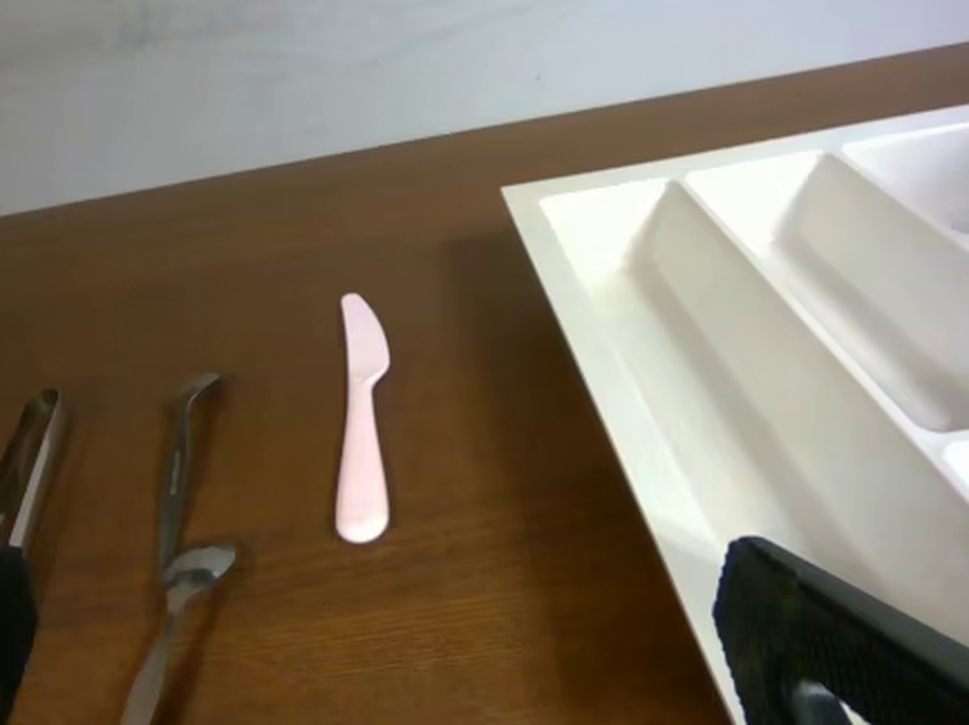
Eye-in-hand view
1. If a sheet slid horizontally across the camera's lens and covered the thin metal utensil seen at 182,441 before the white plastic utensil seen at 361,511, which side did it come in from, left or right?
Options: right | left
left
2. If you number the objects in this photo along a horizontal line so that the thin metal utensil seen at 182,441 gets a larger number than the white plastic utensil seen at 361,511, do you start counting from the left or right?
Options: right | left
right
